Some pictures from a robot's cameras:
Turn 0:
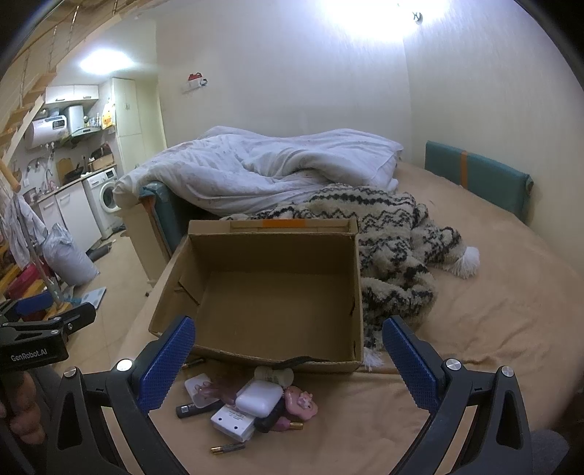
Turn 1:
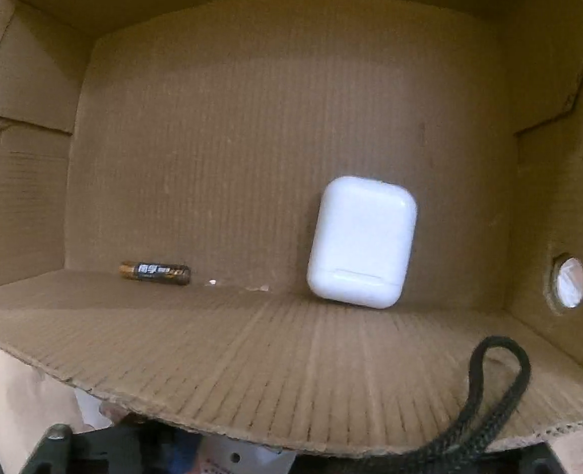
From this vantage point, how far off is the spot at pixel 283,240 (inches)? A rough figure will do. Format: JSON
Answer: {"result_in": 6}
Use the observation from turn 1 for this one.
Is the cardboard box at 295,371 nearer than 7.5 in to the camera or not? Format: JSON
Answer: {"result": true}
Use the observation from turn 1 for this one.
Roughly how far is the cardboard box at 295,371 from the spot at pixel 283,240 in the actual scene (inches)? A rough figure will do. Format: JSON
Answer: {"result_in": 3}
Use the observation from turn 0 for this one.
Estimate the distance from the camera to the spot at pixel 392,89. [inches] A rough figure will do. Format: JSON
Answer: {"result_in": 53}
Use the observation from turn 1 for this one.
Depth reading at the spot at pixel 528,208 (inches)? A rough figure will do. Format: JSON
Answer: {"result_in": 5}
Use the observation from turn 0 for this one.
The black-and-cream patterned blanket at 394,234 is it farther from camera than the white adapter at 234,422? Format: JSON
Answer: {"result": true}
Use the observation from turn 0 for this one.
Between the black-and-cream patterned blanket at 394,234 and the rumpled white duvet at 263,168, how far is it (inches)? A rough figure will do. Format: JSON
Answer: {"result_in": 25}
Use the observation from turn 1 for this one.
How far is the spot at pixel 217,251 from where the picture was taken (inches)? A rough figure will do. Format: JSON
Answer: {"result_in": 6}
